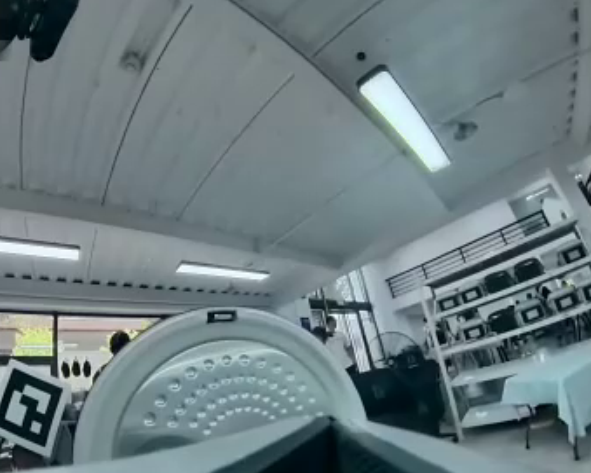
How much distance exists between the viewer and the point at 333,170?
2466mm

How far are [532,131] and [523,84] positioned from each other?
798 mm

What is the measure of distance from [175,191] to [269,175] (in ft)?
2.75

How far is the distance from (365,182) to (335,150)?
58.8 cm

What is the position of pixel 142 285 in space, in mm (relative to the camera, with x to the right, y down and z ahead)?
(-2320, 651, 3728)

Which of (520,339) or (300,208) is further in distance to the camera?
(520,339)

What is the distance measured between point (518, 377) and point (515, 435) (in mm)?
751

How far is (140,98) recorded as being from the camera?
1536 millimetres

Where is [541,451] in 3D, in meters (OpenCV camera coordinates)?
(1.894, 1.587, 1.068)

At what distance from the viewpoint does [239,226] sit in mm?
2995

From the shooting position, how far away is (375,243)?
12.678ft

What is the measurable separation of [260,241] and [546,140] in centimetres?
366.7

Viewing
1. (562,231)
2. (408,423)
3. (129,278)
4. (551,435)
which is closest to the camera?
(408,423)

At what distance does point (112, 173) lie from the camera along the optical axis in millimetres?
1962

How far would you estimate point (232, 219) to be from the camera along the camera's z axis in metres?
2.86

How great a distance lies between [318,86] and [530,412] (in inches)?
114.00

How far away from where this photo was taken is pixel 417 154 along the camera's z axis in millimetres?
1899

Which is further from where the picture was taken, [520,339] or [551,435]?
[520,339]

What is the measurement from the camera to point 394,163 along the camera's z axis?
2467 mm

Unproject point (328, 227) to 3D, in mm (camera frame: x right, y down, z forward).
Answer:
(413, -116, 3361)

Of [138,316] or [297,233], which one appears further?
[138,316]

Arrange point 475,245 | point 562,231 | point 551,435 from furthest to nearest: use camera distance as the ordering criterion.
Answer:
1. point 475,245
2. point 562,231
3. point 551,435

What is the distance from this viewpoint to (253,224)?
9.919 ft
